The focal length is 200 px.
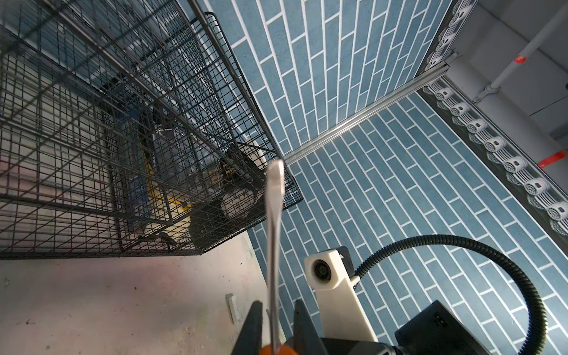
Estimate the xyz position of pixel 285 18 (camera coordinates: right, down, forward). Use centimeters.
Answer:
(1.8, -32.4, 39.4)

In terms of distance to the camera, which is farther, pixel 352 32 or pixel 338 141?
pixel 338 141

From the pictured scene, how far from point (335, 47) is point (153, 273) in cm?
59.9

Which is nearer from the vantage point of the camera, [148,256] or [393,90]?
[148,256]

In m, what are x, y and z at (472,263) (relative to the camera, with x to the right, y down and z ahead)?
(0.604, 0.196, 0.608)

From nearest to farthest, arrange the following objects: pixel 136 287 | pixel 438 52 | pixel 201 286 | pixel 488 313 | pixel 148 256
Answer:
pixel 136 287, pixel 148 256, pixel 201 286, pixel 488 313, pixel 438 52

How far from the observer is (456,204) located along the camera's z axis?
25.69 inches

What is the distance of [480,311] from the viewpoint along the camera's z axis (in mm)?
579

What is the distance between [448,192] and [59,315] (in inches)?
36.50

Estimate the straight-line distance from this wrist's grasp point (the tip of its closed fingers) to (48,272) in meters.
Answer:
0.249

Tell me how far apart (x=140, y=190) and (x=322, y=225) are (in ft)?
2.000

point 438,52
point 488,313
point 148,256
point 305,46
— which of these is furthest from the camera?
point 438,52

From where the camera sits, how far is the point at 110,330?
22.1 centimetres

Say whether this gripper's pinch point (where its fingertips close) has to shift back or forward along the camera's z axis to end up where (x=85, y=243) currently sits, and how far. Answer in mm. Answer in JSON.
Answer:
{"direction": "forward", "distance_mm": 139}

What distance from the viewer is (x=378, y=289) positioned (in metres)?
0.661

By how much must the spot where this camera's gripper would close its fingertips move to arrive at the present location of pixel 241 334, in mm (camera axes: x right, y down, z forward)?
(-11, -7, -28)

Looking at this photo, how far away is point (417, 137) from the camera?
0.734 meters

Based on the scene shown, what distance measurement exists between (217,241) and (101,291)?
0.632 ft

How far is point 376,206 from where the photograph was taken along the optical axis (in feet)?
2.360

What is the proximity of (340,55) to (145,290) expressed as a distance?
63.8 cm

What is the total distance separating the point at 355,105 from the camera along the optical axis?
2.467 feet

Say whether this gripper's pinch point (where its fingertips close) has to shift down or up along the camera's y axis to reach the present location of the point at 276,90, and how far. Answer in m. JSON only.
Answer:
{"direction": "up", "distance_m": 0.311}

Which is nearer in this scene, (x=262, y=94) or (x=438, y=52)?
(x=262, y=94)

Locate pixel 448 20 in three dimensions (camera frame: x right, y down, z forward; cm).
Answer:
(50.1, -47.1, 58.0)

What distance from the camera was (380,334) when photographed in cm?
63.2

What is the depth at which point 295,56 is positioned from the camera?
474 millimetres

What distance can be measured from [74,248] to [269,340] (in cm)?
26.7
